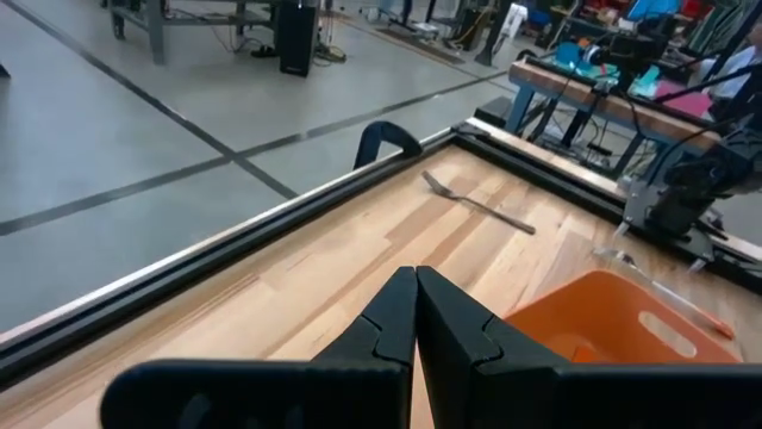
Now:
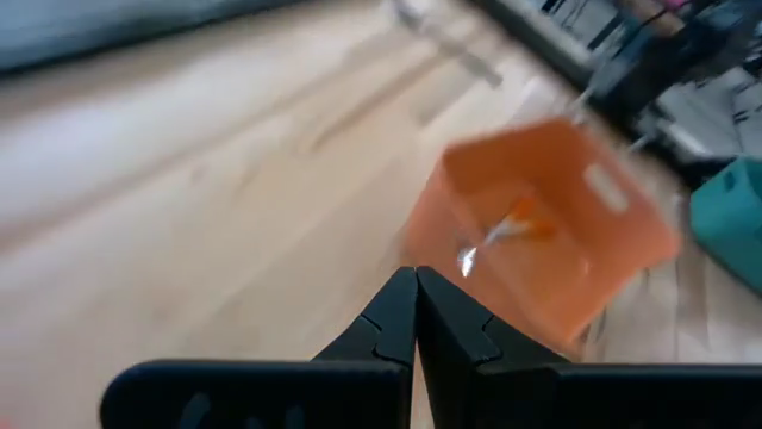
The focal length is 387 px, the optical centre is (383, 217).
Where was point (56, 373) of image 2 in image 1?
out of view
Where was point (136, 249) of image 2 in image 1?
out of view
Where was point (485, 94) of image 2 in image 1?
[523, 243]
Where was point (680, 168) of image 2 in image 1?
[752, 285]
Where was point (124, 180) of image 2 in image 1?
hidden
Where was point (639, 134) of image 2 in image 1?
[695, 255]
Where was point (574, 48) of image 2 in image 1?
[598, 183]
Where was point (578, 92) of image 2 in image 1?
[614, 225]
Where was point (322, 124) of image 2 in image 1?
hidden
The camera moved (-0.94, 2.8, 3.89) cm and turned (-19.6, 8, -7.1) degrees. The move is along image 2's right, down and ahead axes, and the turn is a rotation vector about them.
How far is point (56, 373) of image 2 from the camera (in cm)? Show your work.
Same point in image 1: out of view, so can't triangulate
Estimated depth ≈ 16.7 cm
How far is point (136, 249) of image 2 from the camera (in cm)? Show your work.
Same point in image 1: out of view, so can't triangulate
Estimated depth ≈ 20.8 cm
